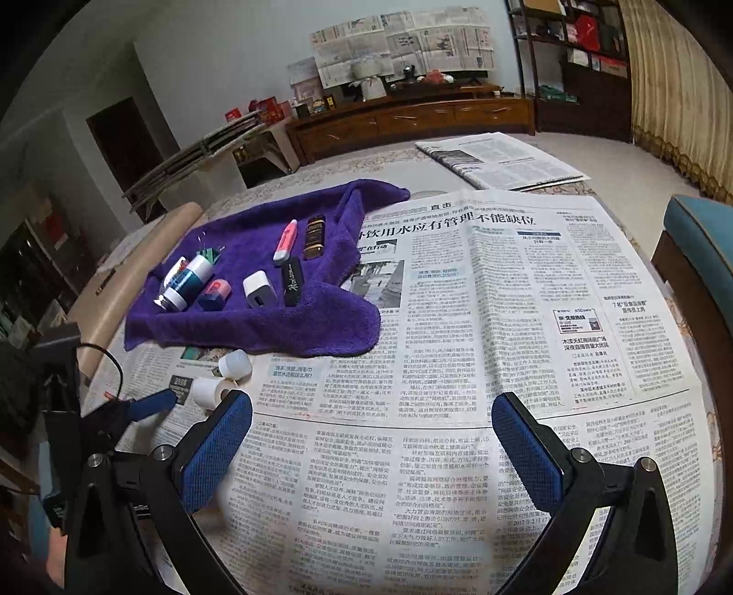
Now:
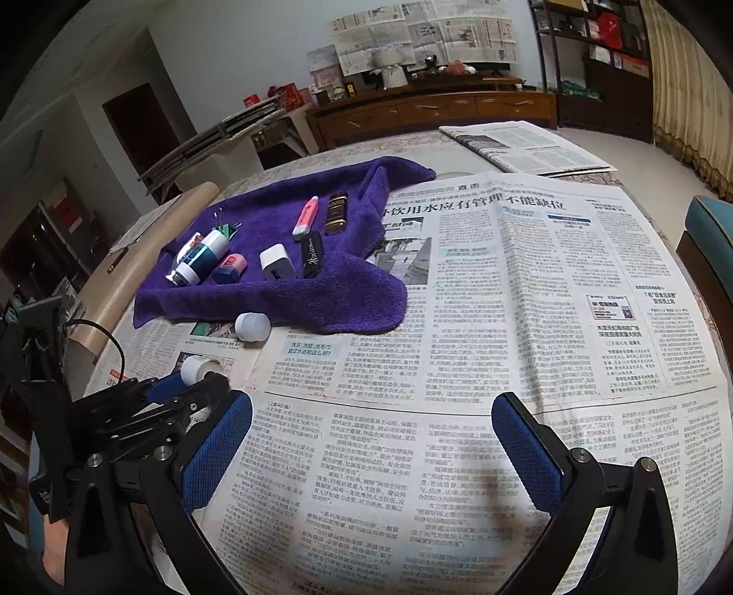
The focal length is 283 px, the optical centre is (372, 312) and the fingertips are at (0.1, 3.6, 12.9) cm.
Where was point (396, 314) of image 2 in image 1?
[371, 337]
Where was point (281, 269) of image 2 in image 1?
[263, 296]
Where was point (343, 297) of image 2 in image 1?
[321, 323]
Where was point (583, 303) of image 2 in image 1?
[549, 318]
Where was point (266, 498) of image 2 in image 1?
[260, 509]
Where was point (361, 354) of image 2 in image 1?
[339, 375]
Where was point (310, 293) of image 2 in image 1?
[291, 321]
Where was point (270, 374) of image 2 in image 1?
[258, 396]
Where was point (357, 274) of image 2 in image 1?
[333, 302]
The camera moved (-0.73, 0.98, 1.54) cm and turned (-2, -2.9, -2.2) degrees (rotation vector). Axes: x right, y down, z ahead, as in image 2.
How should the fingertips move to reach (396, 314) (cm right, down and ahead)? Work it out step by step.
Match in image 1: (371, 337)
Lens distortion: small
Without the rotation = (371, 337) rotated by (2, 2.9, 2.2) degrees = (385, 327)
Shift in y = 327 - 314 = 13 px
Pixels from centre = 327 - 312 = 15 px
Depth = (focal length * move down - pixels from centre * move ahead) / shift = (283 * 0.98 - 15 * 1.54) / 13 = (277.34 - 23.1) / 13 = 254.24 / 13 = 19.6 cm
Right of the camera = (x - centre x) * depth / focal length = (396 - 372) * 19.6 / 283 = 1.7 cm
Down from the camera = (y - centre y) * depth / focal length = (314 - 312) * 19.6 / 283 = 0.1 cm
From the fingertips = (right, down, depth) - fingertips = (1.7, 0.1, 19.6) - (0.1, 3.6, 12.9) = (1.6, -3.5, 6.7) cm
Would closing now pinch that exact spot? no
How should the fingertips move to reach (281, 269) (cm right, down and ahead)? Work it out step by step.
Match in image 1: (263, 296)
Lens distortion: small
Without the rotation = (263, 296) rotated by (2, 2.9, 2.2) degrees = (280, 283)
Shift in y = 283 - 269 = 14 px
Pixels from centre = 283 - 312 = -29 px
Depth = (focal length * move down - pixels from centre * move ahead) / shift = (283 * 0.98 - (-29) * 1.54) / 14 = (277.34 - (-44.66)) / 14 = 322 / 14 = 23.0 cm
Right of the camera ≈ -7.7 cm
Down from the camera ≈ -3.7 cm
From the fingertips = (right, down, depth) - fingertips = (-7.7, -3.7, 23.0) - (0.1, 3.6, 12.9) = (-7.8, -7.3, 10.1) cm
Would closing now pinch that exact spot? no
